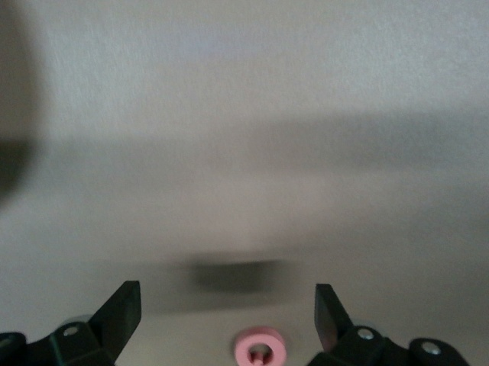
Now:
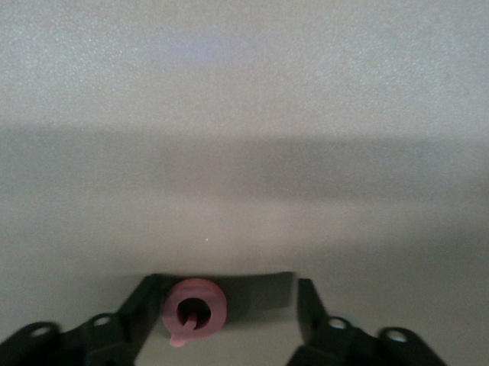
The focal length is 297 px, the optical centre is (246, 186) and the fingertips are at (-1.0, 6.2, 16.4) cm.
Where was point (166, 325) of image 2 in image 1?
[238, 362]
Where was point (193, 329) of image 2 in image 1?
[259, 365]
